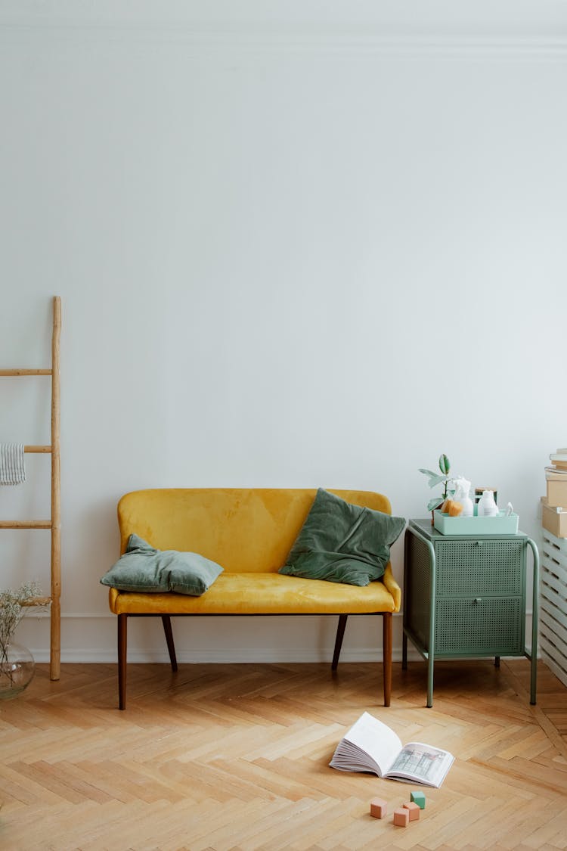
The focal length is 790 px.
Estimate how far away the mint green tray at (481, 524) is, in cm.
350.6
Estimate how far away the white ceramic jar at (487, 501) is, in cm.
357.0
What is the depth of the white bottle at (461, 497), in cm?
357.4
